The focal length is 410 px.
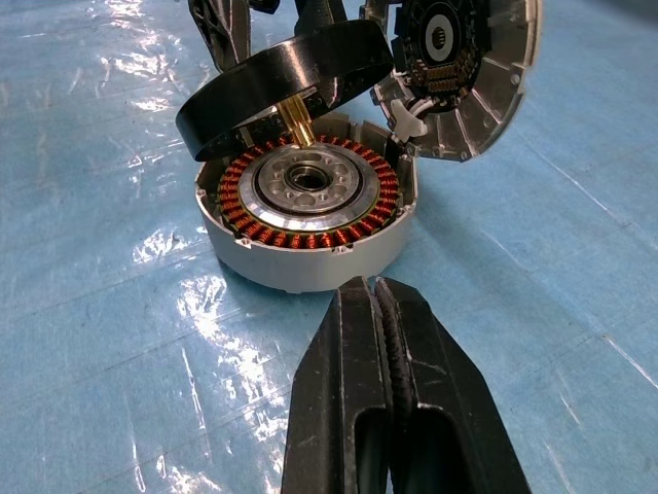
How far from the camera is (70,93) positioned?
27.4cm

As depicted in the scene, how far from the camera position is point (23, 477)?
0.427 ft

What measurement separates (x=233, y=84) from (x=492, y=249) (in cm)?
14.2

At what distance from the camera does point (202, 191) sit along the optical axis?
0.17 m

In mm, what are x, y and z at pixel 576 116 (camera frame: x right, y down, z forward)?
(179, -95, 285)

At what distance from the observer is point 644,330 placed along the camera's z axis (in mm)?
174

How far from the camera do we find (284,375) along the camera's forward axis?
6.05 inches

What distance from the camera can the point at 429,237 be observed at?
20.1 cm

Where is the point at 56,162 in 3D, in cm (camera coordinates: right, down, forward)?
(-15.1, -5.0, 22.7)

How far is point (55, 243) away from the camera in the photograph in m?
0.19

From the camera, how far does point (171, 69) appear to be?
30.1 centimetres

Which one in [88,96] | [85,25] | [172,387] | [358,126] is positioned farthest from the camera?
[85,25]

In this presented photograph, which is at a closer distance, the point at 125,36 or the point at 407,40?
the point at 407,40

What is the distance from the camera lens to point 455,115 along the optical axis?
0.16 m

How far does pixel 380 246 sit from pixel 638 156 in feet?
0.71

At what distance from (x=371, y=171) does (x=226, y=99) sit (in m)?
0.07

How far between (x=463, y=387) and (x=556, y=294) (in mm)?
145

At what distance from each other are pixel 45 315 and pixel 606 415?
22.1 centimetres

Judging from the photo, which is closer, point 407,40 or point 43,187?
point 407,40

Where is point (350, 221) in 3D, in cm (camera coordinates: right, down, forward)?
(1.0, -1.1, 16.1)

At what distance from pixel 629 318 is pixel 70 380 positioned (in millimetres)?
231

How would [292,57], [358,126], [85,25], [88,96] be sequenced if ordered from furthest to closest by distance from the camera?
[85,25]
[88,96]
[358,126]
[292,57]

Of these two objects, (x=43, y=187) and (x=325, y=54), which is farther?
(x=43, y=187)
